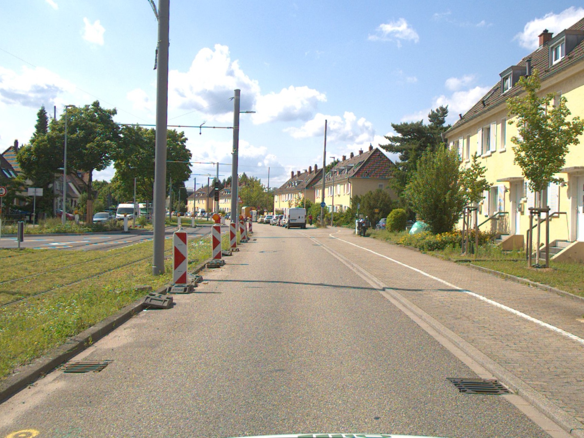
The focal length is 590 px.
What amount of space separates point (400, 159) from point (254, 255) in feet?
182

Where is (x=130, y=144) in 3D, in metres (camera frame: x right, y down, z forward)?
(-13.95, -6.16, 51.61)

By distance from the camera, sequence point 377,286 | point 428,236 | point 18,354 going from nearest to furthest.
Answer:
point 18,354, point 377,286, point 428,236

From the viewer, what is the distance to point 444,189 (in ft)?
87.2

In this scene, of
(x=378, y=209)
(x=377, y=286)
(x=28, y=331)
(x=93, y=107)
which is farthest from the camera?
(x=378, y=209)

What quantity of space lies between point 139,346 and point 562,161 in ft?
41.1

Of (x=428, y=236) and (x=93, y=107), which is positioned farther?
(x=93, y=107)

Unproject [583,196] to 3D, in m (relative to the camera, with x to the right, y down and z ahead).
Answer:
(9.72, -0.72, 19.29)

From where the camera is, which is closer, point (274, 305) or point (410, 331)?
point (410, 331)

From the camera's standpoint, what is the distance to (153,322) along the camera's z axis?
8562 mm

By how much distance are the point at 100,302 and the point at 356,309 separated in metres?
4.10

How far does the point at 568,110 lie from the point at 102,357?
1306 centimetres

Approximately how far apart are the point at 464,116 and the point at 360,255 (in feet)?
54.3

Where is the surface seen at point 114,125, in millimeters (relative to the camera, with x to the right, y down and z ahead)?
(-14937, -7507, 50077)

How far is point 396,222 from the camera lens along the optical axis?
42.3 m

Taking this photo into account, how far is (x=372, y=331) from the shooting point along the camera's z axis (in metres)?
7.90

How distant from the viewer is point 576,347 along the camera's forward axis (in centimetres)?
695

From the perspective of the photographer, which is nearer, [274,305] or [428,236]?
[274,305]

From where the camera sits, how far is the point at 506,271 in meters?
15.3

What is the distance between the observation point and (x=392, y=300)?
10699 millimetres

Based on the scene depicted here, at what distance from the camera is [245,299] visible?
10.8 metres

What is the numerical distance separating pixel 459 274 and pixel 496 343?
822cm

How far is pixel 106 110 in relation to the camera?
51.3 meters
